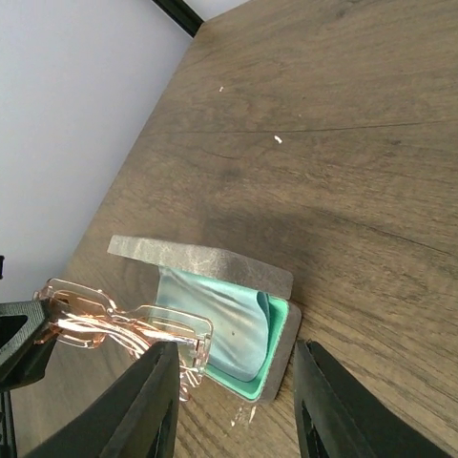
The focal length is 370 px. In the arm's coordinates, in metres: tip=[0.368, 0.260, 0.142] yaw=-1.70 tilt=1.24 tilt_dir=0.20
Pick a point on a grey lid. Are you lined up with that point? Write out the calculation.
Grey lid: at (216, 262)
Where the gripper would land if lowered vertically: (430, 433)
Offset right in the picture ≈ -0.057 m
Offset up in the picture ≈ 0.078 m
Picture right, in the arm's axes = (cos(yaw), sin(yaw)) = (cos(-1.70), sin(-1.70)) = (-0.129, -0.992)
Picture up, in the arm's axes = (-sin(yaw), cos(yaw)) = (0.992, -0.129)
Move = offset right × picture right + offset up × picture up = -0.057 × (-0.129, -0.992) + 0.078 × (0.992, -0.129) = (0.085, 0.046) m
Goal = tip + move = (0.368, 0.260) + (0.085, 0.046) = (0.453, 0.306) m
Distance to move = √(0.085² + 0.046²) = 0.097 m
Lined up (within 0.02 m)? 0.097 ≥ 0.02, so no
